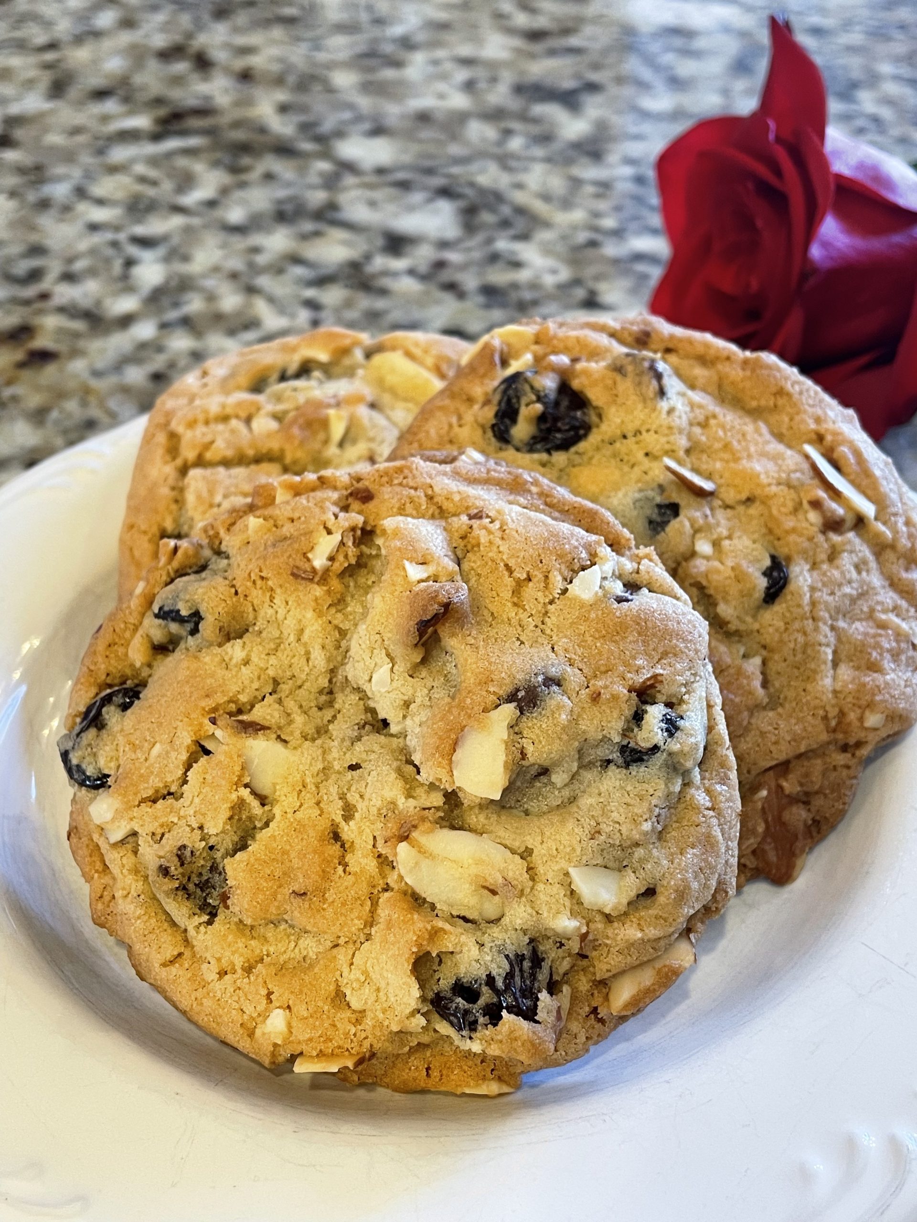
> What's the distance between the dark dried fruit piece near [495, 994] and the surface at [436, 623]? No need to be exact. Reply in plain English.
As the crow flies, the dark dried fruit piece near [495, 994] to the surface at [436, 623] is 5 centimeters.
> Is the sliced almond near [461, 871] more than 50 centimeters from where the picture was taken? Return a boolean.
false
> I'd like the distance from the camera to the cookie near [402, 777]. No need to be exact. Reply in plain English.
The range from the camera to the cookie near [402, 777] is 22 centimeters.
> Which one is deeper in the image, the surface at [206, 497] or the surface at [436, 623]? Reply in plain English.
Depth comparison of the surface at [436, 623] and the surface at [206, 497]: the farther is the surface at [206, 497].
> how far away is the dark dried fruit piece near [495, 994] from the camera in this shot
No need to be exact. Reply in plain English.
The dark dried fruit piece near [495, 994] appears at a camera distance of 21 centimeters.
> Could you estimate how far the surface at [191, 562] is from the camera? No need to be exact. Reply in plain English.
The surface at [191, 562] lies at roughly 24 centimeters from the camera.
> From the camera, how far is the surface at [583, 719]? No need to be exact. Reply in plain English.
Seen from the camera, the surface at [583, 719] lies at a depth of 21 centimeters.
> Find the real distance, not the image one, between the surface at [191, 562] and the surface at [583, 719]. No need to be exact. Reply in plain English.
A string stretched from the surface at [191, 562] to the surface at [583, 719] would measure 6 centimeters.
